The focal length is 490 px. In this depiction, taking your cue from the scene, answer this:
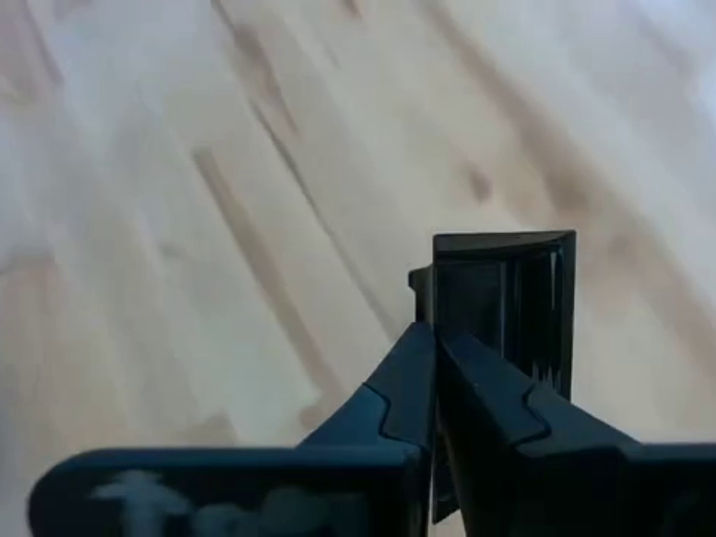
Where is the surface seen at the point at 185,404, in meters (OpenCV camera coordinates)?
(-0.082, 0.066, 0.242)

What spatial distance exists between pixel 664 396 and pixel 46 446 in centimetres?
29.5

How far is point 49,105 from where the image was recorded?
298 millimetres

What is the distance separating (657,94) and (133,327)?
0.311 metres

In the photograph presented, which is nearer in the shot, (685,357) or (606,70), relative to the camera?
(685,357)

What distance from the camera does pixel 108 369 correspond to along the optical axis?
0.250 meters

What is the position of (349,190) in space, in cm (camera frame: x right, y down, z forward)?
(-0.4, -4.2, 26.4)

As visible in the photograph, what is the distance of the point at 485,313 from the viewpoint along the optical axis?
117 mm

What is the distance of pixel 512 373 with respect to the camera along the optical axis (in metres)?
0.077

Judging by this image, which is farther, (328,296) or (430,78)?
(430,78)

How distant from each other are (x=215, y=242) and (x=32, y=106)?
0.478ft

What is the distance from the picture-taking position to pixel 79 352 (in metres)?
0.254

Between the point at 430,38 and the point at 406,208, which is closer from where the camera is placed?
the point at 406,208

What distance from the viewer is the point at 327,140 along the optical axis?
0.897ft

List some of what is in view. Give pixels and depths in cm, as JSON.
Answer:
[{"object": "small square black plate", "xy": [510, 305], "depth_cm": 11.9}]

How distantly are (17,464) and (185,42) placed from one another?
0.244 m

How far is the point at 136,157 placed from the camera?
11.12 inches

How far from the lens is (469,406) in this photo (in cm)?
7.7
